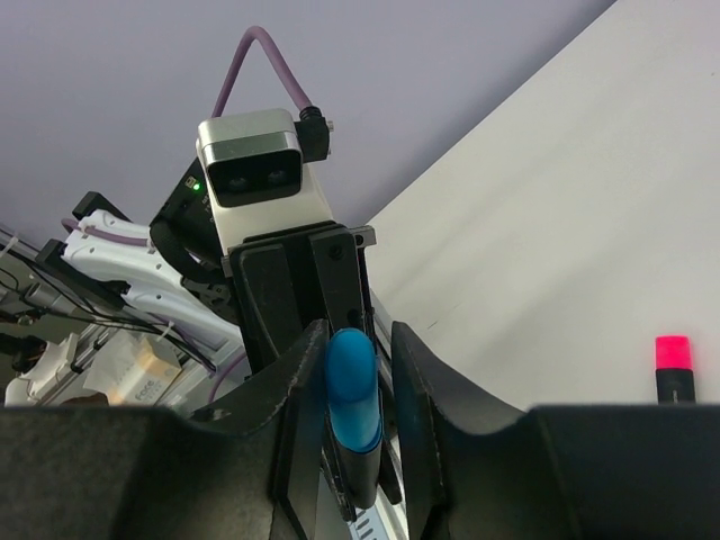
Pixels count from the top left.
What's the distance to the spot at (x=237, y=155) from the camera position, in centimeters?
18 cm
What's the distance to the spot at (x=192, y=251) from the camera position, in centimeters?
28 cm
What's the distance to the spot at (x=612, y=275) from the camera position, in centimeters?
48 cm
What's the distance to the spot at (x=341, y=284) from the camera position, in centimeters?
21 cm
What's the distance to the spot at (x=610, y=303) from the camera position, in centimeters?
46 cm
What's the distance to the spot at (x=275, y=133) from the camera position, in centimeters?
19 cm
